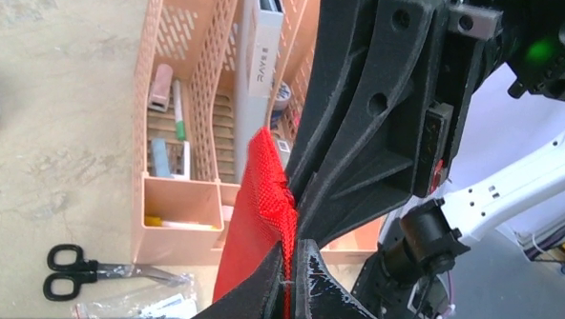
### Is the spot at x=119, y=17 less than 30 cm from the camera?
Nope.

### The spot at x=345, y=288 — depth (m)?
0.569 m.

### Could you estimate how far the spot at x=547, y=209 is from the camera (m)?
0.718 m.

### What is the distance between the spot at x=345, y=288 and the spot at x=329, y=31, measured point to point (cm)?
46.5 cm.

